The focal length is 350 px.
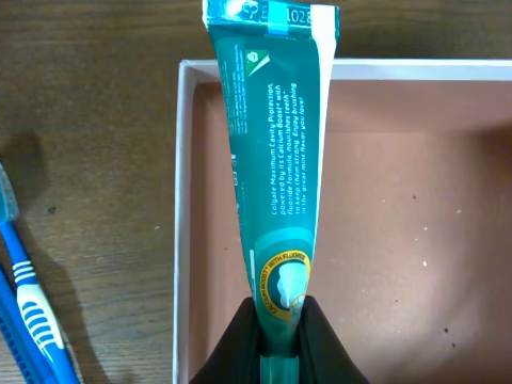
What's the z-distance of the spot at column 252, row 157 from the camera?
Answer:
84 millimeters.
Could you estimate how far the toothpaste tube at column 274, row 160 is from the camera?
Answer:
83 millimeters.
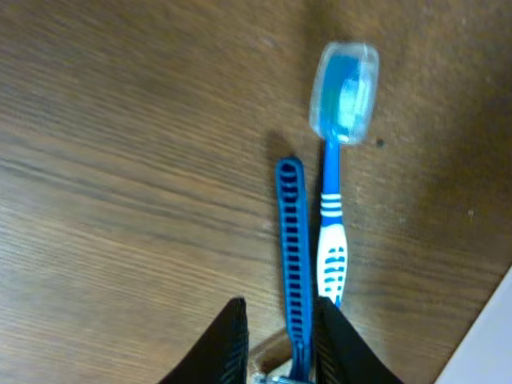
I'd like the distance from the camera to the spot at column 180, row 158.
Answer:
145 millimeters.
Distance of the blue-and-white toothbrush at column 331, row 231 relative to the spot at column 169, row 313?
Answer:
82 millimeters.
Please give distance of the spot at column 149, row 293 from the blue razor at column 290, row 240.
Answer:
67 millimeters.
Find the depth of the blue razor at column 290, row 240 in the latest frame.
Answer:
151 millimeters.
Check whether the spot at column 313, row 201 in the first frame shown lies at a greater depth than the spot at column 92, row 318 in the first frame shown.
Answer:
Nope.
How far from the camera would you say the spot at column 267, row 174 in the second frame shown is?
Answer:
149 millimeters.
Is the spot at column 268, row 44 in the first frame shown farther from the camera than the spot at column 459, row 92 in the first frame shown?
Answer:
Nope.
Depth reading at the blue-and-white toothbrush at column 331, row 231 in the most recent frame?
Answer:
150 millimeters.
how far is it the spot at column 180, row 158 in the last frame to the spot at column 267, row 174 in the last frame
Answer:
36 millimeters.
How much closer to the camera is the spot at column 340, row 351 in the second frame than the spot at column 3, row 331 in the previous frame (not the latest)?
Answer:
126 millimeters.
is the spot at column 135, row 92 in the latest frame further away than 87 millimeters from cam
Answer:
Yep.
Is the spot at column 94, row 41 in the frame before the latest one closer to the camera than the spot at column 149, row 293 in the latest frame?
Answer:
Nope.
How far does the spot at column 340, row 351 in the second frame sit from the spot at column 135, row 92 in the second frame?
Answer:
119 millimeters.
